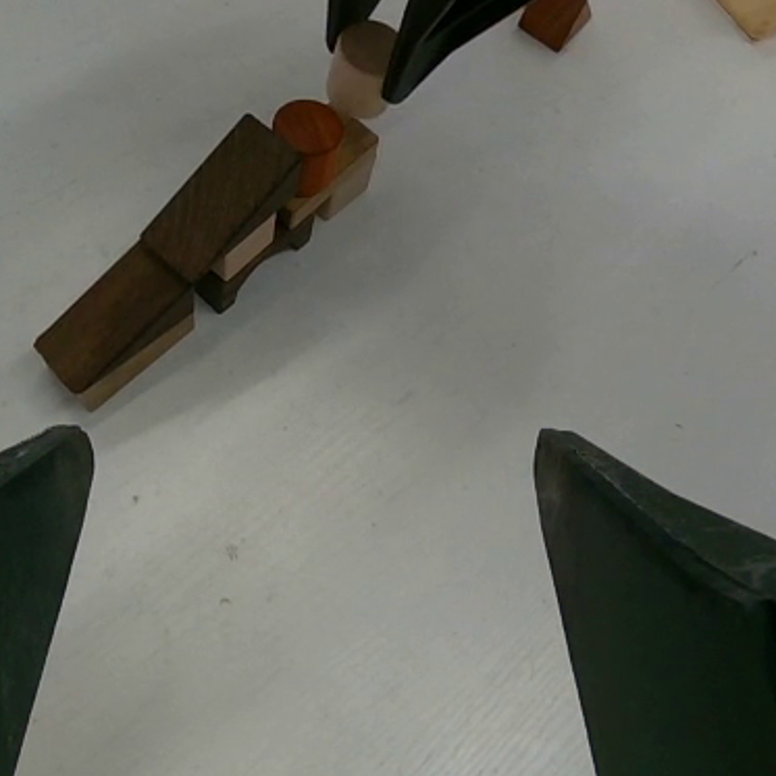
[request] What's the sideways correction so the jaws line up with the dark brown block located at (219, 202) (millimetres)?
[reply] left 41
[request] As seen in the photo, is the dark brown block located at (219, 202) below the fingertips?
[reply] no
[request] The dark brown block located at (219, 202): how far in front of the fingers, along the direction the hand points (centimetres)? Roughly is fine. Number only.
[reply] 16
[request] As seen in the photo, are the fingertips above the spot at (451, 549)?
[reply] yes
